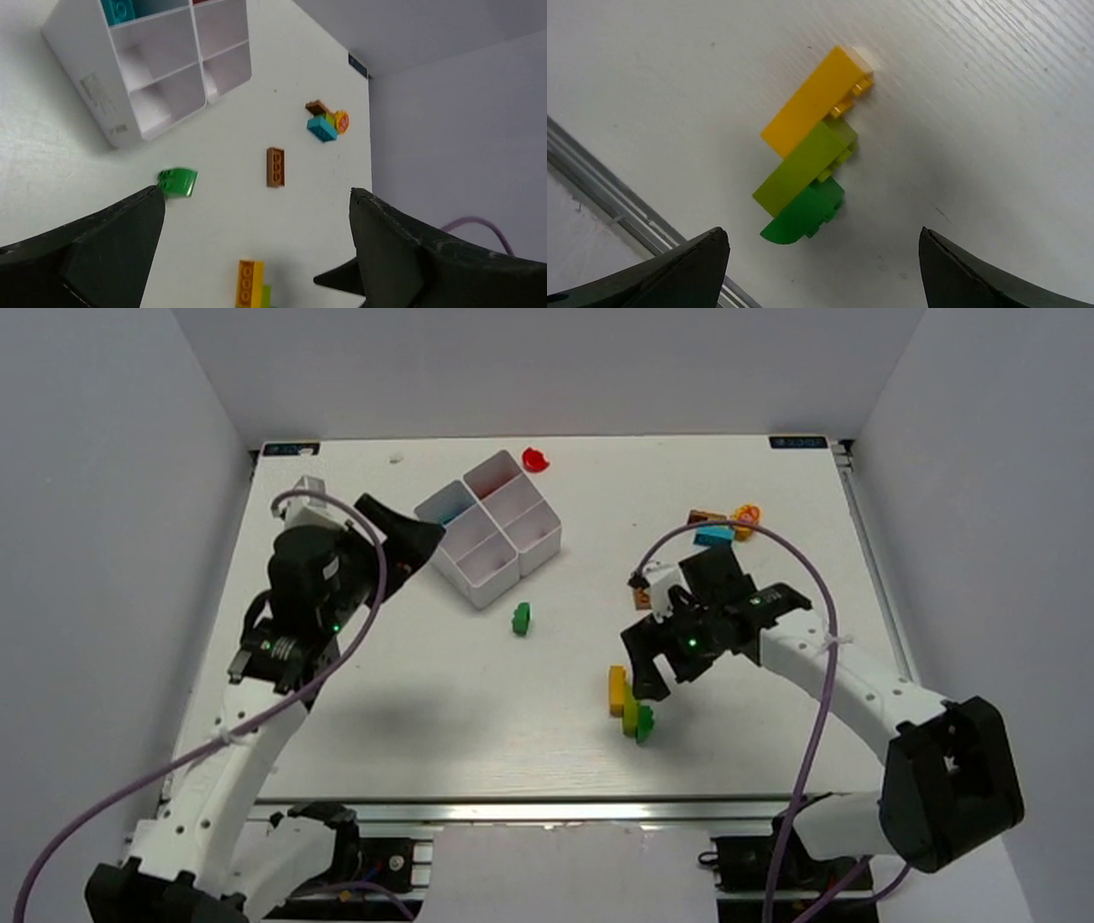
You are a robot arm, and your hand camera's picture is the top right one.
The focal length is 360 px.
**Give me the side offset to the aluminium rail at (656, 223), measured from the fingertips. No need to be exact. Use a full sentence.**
The left-right offset of the aluminium rail at (656, 223) with respect to the end effector is 14 centimeters to the left.

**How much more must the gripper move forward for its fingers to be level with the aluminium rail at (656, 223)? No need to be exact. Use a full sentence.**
To be level with the aluminium rail at (656, 223), the gripper must still advance 8 centimeters.

